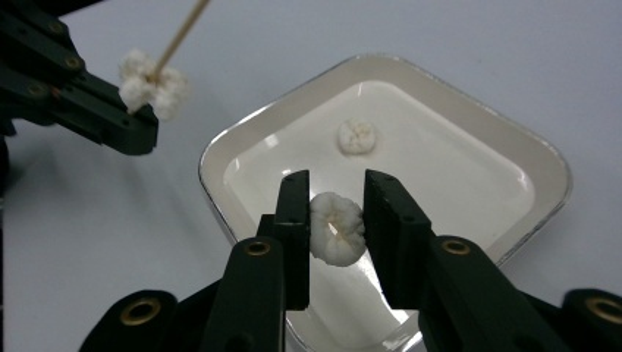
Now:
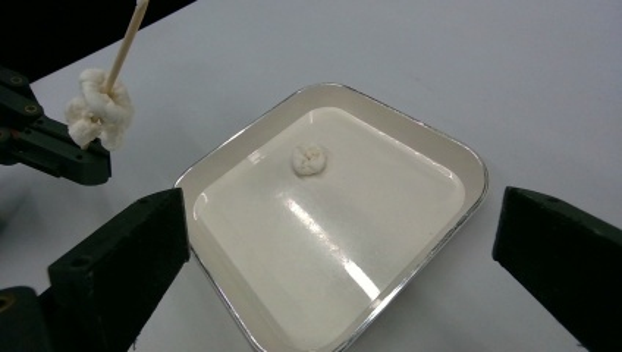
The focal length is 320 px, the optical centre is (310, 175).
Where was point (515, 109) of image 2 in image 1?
[598, 105]
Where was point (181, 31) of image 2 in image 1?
out of view
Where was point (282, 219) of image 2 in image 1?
hidden
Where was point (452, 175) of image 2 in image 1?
[521, 172]
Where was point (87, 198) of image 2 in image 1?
[108, 152]
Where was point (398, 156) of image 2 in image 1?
[457, 144]
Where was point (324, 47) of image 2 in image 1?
[375, 15]
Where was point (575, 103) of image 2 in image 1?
out of view
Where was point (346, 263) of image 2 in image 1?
hidden
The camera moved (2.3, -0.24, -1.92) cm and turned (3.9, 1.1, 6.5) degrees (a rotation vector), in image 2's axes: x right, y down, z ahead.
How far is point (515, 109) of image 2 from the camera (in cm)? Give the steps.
Match in image 1: (598, 105)
Lens distortion: small
Corrected for the turn = (598, 105) rotated by (-3.9, -1.1, -6.5) degrees = (575, 98)
Shift in x = 575 - 515 = 60 px
Pixels from centre = 575 - 310 = 265 px
Depth = (focal length * move right - pixels from centre * move ahead) / shift = (320 * 2.3 - 265 * (-1.92)) / 60 = (736 - (-508.8)) / 60 = 1244.8 / 60 = 20.7 cm
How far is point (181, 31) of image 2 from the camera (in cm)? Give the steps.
Match in image 1: out of view, so can't triangulate
Depth: about 41.0 cm
